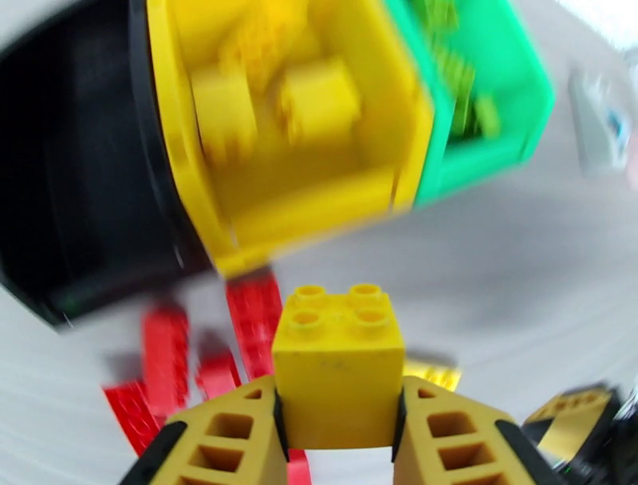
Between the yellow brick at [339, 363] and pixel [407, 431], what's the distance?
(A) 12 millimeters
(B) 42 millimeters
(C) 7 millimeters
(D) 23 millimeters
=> D
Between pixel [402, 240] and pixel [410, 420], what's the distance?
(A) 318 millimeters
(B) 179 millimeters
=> B
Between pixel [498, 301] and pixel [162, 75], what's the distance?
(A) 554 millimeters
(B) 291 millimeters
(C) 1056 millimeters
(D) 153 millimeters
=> B
